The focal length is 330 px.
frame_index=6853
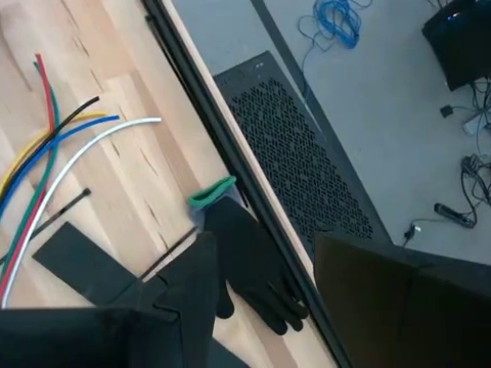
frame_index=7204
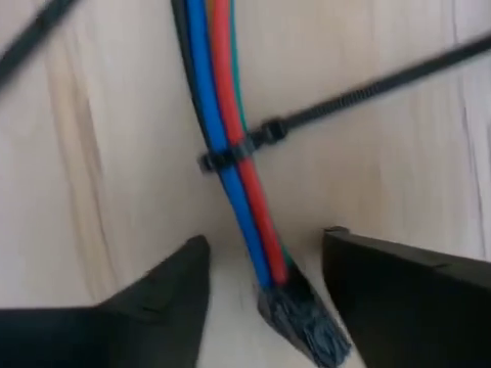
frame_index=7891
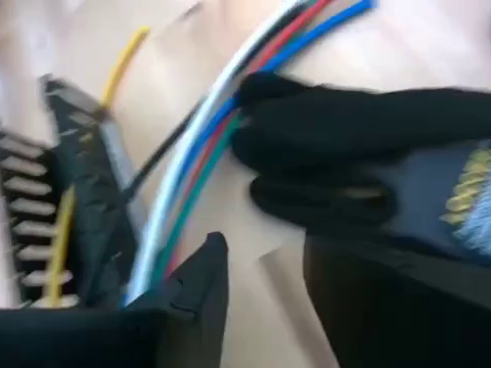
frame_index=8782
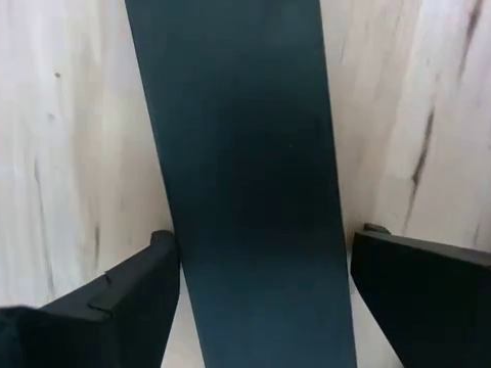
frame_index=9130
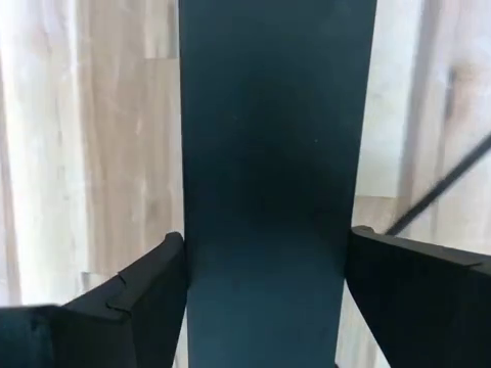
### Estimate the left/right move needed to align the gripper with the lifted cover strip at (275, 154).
0.1 cm right

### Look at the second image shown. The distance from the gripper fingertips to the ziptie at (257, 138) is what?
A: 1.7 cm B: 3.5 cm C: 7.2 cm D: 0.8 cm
B: 3.5 cm

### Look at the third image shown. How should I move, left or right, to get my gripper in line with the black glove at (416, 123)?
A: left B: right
B: right

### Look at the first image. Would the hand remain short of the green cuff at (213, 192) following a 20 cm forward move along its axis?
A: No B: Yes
B: Yes

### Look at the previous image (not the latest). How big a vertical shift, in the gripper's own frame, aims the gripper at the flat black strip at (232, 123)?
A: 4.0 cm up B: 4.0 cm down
A: 4.0 cm up

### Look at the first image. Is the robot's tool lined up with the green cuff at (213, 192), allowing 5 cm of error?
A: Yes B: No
B: No

